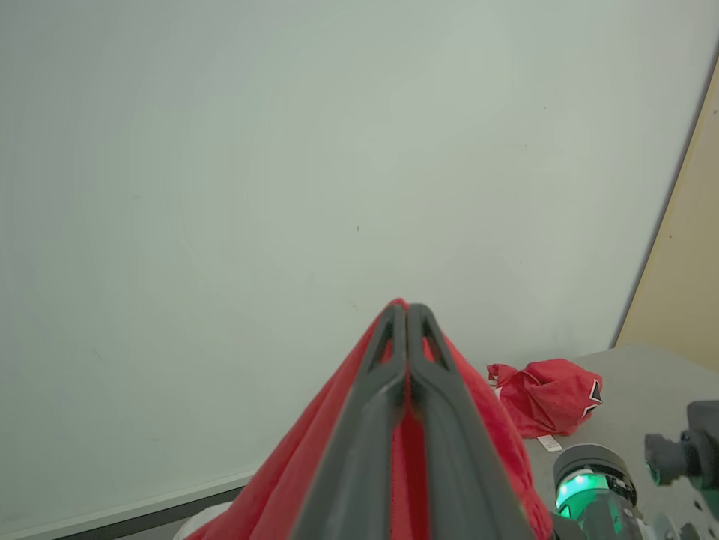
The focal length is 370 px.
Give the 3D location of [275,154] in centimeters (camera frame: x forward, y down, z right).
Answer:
(62.2, -19.0, -13.7)

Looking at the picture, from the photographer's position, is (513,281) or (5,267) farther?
(513,281)

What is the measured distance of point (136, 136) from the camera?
531 millimetres

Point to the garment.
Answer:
[546,394]

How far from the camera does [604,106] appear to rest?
3.216ft

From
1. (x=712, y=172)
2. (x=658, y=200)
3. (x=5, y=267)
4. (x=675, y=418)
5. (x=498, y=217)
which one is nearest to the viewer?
(x=5, y=267)

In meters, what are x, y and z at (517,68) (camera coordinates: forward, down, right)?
(0.797, -0.452, 0.352)

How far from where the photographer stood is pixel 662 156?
4.025ft

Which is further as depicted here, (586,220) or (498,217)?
(586,220)

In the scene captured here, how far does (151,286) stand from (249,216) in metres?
0.182

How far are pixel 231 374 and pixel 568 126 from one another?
1.009m

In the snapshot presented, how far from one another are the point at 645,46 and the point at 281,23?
3.563 feet

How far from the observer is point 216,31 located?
0.537 metres

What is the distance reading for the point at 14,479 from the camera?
563 mm

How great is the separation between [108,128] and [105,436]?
0.476m

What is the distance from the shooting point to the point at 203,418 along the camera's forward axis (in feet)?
2.249

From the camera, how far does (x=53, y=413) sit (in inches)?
22.38

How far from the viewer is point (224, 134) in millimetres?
580
